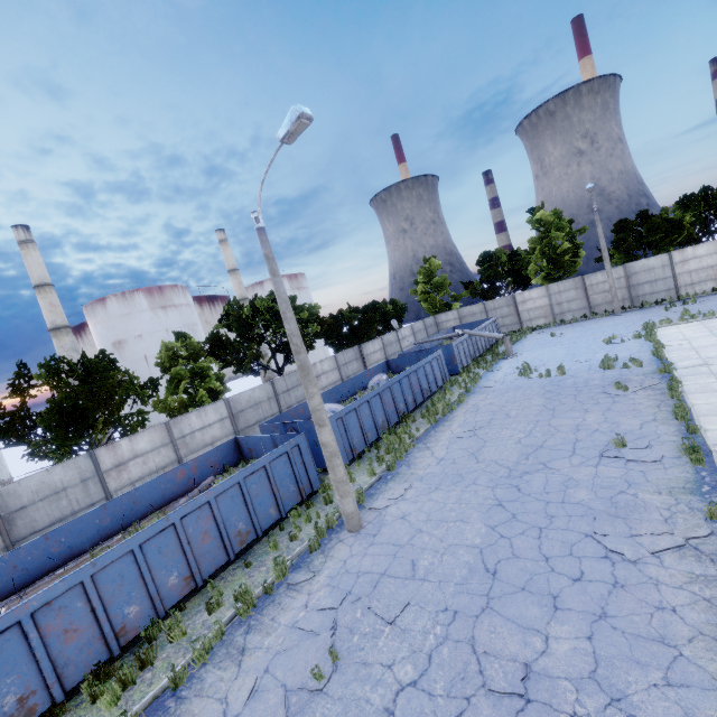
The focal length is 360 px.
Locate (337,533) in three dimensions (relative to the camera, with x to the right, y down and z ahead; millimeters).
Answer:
(-586, 4959, 10141)

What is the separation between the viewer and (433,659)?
5812 mm

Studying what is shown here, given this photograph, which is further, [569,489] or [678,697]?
[569,489]

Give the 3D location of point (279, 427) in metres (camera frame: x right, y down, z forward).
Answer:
(-3.46, 3.02, 15.70)

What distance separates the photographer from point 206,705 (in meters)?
6.19

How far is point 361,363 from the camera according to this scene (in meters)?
27.9

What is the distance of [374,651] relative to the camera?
20.5ft

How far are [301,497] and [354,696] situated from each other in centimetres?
703

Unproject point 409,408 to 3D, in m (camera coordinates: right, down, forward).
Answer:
(2.68, 2.62, 18.88)

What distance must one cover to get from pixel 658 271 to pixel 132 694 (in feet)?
124

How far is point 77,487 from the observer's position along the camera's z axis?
43.3 feet

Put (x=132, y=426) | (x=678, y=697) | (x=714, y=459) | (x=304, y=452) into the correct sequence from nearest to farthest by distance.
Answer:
1. (x=678, y=697)
2. (x=714, y=459)
3. (x=304, y=452)
4. (x=132, y=426)

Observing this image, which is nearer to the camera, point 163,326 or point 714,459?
point 714,459

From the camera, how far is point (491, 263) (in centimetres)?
4025

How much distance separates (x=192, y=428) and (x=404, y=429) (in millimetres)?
9938

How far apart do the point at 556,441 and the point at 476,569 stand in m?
6.04

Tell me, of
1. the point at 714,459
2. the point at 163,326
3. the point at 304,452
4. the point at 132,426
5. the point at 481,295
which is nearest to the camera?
the point at 714,459

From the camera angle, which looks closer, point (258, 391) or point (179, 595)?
point (179, 595)

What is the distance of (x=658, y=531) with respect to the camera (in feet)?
22.8

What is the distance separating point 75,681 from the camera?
281 inches

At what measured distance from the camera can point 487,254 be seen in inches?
1563

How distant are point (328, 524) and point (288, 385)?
475 inches

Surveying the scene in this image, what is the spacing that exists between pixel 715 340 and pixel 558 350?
769 centimetres
